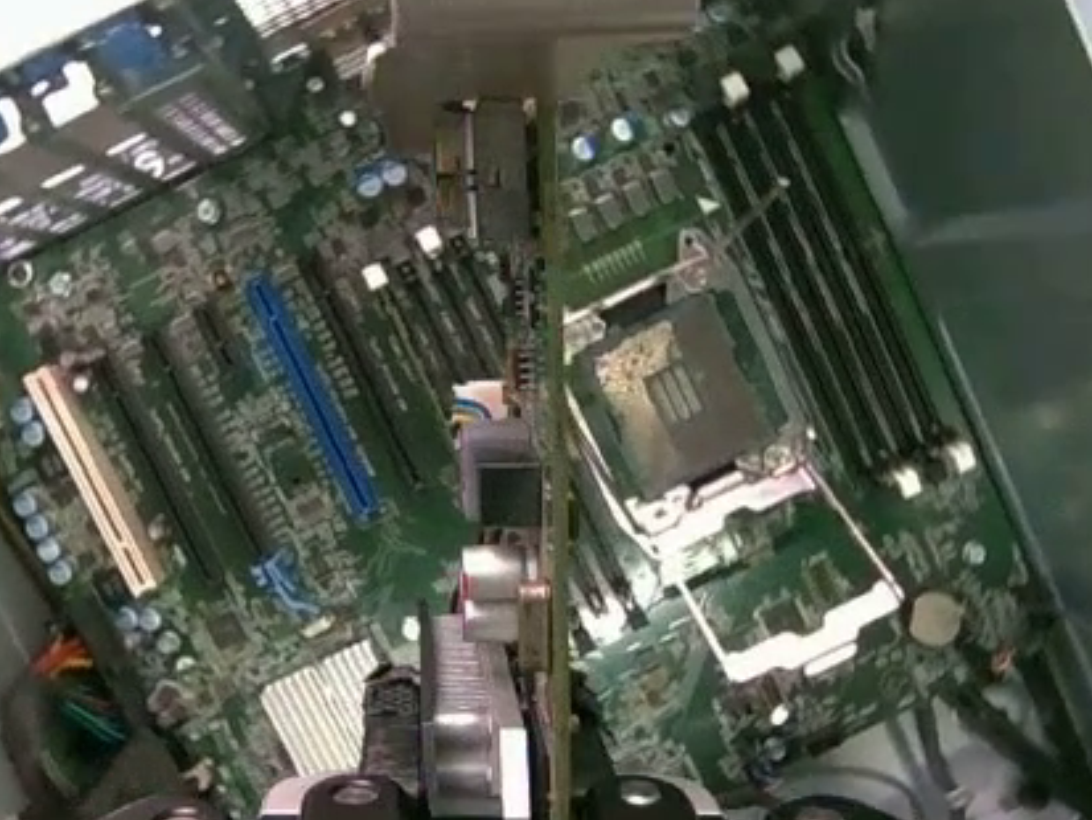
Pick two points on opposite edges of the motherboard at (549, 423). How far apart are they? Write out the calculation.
True span ≈ 31.5 cm
Opposite edges: (75, 611), (906, 282)
Span in the image = √((906 − 75)² + (611 − 282)²) = 894 px
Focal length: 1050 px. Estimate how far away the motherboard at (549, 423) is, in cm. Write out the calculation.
Depth = focal length × true span / span in the image = 1050 × 31.5 / 894 = 37.0 cm
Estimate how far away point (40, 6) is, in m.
0.21
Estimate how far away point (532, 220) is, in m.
0.12
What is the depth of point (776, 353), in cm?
36.7
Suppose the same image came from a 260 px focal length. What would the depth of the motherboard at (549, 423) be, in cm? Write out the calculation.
Depth = focal length × true span / span in the image = 260 × 31.5 / 894 = 9.2 cm
